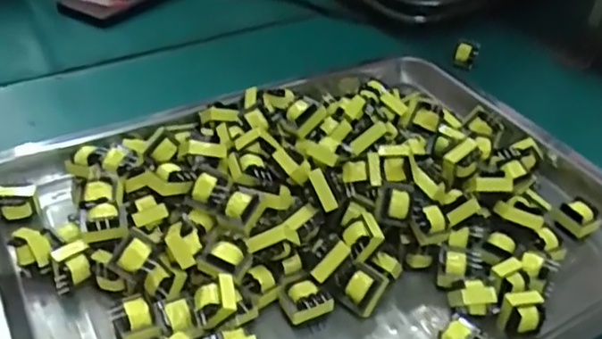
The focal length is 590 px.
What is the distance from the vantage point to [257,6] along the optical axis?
640 millimetres

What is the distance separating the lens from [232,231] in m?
0.325

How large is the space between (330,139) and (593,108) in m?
0.358

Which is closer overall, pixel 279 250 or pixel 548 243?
pixel 279 250

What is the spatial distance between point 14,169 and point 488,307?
1.006 ft

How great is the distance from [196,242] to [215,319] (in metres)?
0.046

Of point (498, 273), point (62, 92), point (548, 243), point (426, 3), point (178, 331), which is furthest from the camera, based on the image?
point (426, 3)

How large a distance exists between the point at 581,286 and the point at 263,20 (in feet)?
1.318

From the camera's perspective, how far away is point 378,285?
32.3 centimetres

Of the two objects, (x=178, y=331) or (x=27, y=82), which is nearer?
(x=178, y=331)

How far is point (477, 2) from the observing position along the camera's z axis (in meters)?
0.586

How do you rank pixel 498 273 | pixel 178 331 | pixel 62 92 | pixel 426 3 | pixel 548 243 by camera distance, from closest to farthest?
pixel 178 331 → pixel 498 273 → pixel 548 243 → pixel 62 92 → pixel 426 3

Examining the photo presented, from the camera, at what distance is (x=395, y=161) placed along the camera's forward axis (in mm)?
342

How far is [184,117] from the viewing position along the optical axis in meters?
0.436

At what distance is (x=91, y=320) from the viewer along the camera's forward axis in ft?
1.024

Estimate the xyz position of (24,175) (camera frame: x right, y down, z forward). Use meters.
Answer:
(-0.183, 0.004, 0.393)

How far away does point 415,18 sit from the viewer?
601mm

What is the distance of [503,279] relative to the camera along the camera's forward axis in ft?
1.081

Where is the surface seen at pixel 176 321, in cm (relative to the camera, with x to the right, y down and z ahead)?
(-6.3, 7.7, 30.0)

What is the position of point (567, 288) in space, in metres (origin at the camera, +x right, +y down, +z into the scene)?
(0.160, 0.071, 0.355)

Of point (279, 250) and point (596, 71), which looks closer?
point (279, 250)

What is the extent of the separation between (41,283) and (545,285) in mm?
287

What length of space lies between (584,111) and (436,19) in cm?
17.4
